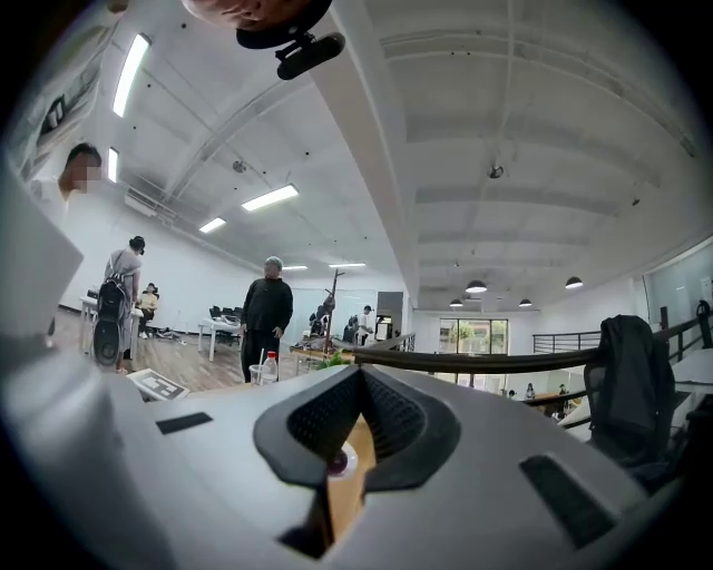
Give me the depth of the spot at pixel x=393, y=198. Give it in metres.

The depth is 1.230m.

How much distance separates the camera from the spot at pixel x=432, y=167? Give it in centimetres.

About 228.9cm from the camera.

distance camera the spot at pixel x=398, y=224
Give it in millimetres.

Around 1580mm.

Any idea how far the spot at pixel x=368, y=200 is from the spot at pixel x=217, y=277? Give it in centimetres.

About 522.6cm apart.

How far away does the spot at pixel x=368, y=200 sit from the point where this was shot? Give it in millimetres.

Looks like 3297mm.

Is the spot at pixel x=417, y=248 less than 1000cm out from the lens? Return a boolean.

True

